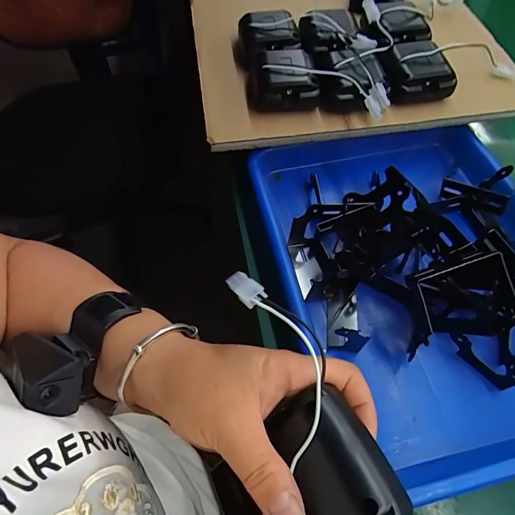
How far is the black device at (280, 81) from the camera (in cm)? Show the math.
Endpoints: (251, 82), (318, 82)
Physical size ≈ 6.8 cm
Apparent size = 318 − 251 = 67 px
Focal length ≈ 370 px
Depth = focal length × physical size ÷ apparent size = 370 × 6.8 ÷ 67 = 37.6 cm
